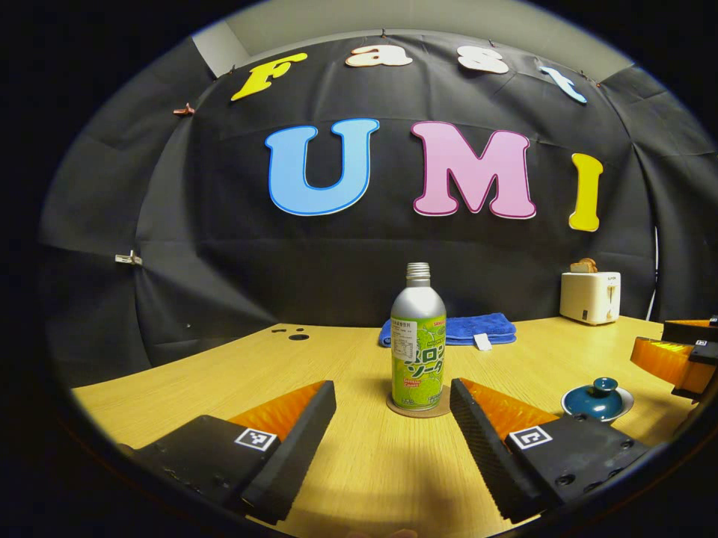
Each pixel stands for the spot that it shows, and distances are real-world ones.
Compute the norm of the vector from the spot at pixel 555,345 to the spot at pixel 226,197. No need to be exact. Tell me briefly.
That's roughly 96 cm.
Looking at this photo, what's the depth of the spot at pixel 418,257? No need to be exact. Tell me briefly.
59 cm from the camera.
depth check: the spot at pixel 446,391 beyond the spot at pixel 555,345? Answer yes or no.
no
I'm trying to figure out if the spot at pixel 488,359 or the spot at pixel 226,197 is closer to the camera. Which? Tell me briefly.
the spot at pixel 488,359
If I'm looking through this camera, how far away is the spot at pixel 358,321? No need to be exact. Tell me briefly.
It's 65 cm away.
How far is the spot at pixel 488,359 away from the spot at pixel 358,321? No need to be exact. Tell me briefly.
My estimate is 37 cm.
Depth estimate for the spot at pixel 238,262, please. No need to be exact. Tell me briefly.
65 cm or so.
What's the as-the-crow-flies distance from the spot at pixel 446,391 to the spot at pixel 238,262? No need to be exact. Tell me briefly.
Roughly 64 cm.
